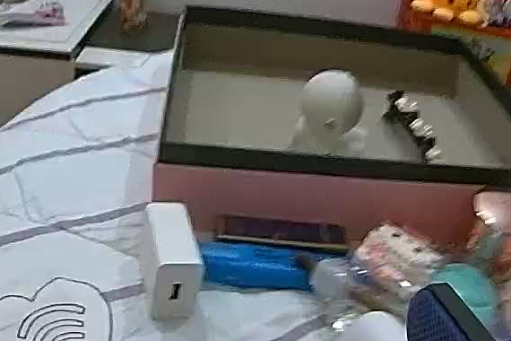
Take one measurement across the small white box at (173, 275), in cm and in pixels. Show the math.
Real size ~ 6.3 cm
Edges: (163, 202), (180, 320)
Size in pixels = sqrt((180 - 163)**2 + (320 - 202)**2) = 119 px
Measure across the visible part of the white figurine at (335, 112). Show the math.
Real size ~ 4.1 cm
Edges: (301, 109), (361, 115)
Size in pixels = sqrt((361 - 301)**2 + (115 - 109)**2) = 60 px
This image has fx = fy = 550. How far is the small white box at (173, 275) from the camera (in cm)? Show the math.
Distance from the camera = focal length * real size / size in pixels = 550 * 6.3 / 119 = 29.1 cm
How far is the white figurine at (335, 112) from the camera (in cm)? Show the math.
Distance from the camera = focal length * real size / size in pixels = 550 * 4.1 / 60 = 37.6 cm
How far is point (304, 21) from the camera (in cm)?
50.3
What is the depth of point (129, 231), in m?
0.325
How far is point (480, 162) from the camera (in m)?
0.405
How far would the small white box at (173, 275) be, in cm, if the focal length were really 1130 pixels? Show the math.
Distance from the camera = focal length * real size / size in pixels = 1130 * 6.3 / 119 = 59.8 cm
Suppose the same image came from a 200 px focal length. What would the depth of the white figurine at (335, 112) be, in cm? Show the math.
Distance from the camera = focal length * real size / size in pixels = 200 * 4.1 / 60 = 13.7 cm
